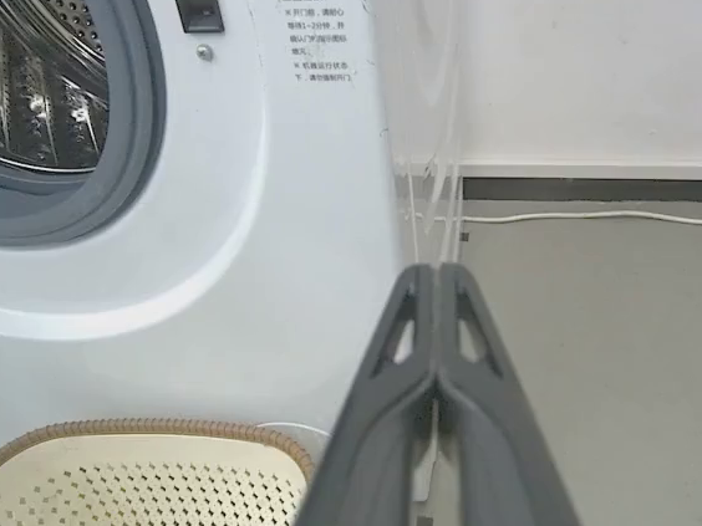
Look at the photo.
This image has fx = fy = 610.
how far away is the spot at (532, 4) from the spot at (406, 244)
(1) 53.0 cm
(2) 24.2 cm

1

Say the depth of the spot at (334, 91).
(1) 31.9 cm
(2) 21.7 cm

1

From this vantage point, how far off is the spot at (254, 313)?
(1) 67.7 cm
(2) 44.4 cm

2

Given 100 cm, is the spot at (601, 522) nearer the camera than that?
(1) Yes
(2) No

1

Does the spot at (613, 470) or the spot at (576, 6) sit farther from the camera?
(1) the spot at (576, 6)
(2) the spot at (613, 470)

1

